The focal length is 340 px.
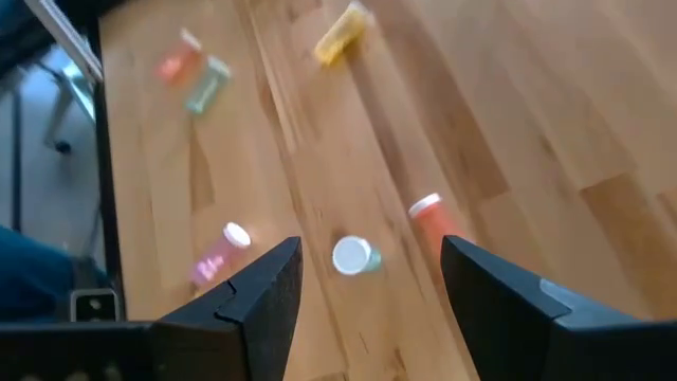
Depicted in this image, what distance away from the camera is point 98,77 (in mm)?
468

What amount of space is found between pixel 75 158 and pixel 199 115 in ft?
5.535

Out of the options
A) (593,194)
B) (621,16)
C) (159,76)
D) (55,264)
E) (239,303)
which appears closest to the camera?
(239,303)

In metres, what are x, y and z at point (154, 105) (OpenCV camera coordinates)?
(-0.238, -0.107, 0.424)

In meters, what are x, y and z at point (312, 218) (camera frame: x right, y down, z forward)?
(-0.031, 0.026, 0.326)

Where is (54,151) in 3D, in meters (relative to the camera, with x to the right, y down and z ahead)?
(-1.454, -0.197, 1.691)

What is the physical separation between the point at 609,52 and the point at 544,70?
0.051 meters

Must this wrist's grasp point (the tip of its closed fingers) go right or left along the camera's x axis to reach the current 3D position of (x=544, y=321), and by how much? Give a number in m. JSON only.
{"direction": "right", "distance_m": 0.025}

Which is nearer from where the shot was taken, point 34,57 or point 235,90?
point 235,90

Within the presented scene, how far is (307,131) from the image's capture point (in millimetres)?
350

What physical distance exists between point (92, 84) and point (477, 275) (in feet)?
1.887

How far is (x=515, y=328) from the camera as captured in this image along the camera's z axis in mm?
69

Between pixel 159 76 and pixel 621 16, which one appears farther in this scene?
pixel 159 76

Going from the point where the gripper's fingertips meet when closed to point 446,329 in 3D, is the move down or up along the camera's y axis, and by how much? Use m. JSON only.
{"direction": "down", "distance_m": 0.091}

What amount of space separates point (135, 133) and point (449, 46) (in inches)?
14.87

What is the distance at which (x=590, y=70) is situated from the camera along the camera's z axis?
0.286m

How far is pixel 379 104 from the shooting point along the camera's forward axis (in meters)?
0.334

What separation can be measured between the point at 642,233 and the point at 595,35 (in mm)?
170

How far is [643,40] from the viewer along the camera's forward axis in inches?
11.00

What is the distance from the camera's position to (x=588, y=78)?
28.4 cm

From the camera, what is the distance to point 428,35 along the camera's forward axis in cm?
33.7

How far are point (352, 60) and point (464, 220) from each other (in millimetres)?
197

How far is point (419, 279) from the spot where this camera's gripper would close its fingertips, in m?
0.191

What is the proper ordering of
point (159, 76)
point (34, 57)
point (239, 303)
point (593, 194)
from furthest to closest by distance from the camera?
point (34, 57) → point (159, 76) → point (593, 194) → point (239, 303)

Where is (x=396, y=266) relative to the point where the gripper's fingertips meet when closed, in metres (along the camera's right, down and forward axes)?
(0.033, 0.045, 0.184)

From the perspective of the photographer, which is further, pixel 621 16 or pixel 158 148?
pixel 158 148

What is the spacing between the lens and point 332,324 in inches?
11.68
